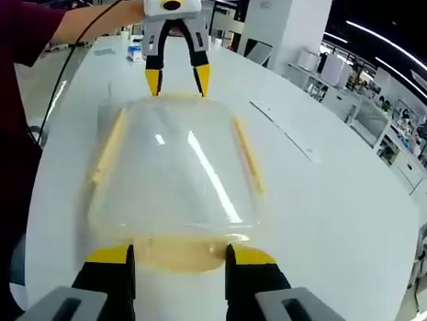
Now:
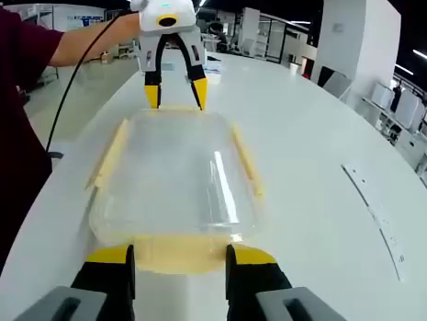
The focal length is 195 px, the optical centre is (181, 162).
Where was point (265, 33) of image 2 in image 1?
hidden
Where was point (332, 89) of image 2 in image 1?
[255, 57]
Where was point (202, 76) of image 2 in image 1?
moved
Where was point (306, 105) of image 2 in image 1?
[225, 69]
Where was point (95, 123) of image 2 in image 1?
[69, 93]
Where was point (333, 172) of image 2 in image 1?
[242, 105]
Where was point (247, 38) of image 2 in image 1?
hidden
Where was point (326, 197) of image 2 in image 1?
[236, 116]
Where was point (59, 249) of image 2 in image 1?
[76, 155]
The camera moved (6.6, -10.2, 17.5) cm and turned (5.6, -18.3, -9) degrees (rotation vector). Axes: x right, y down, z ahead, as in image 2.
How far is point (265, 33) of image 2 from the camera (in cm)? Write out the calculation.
Same point in image 1: hidden, so can't triangulate
Estimated depth ≈ 469.5 cm
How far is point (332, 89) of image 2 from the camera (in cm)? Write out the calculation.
Same point in image 1: (255, 57)
Lens distortion: too large to triangulate
Estimated depth ≈ 127.0 cm
